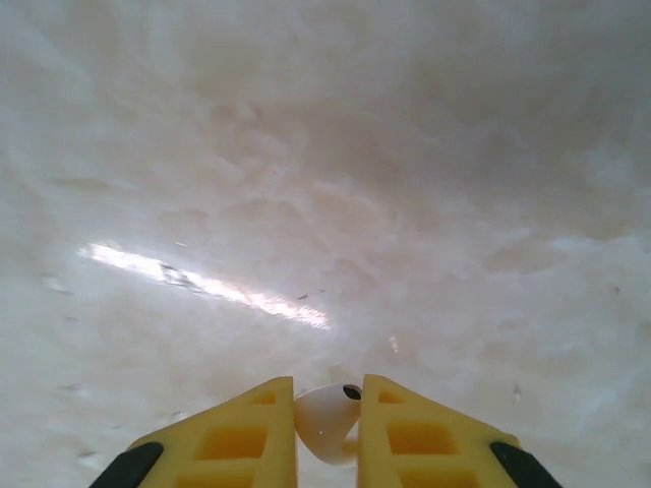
> how far between the beige marble-pattern table seen at (306, 183) and the small white plastic earbud seen at (326, 425)
~8.4cm.
> Note to self: check how much farther the beige marble-pattern table seen at (306, 183) is from the camera than the small white plastic earbud seen at (326, 425).
~5.5cm.
> Is the spot at pixel (576, 28) or is the spot at pixel (252, 357) the farther one from the camera?
The spot at pixel (252, 357).
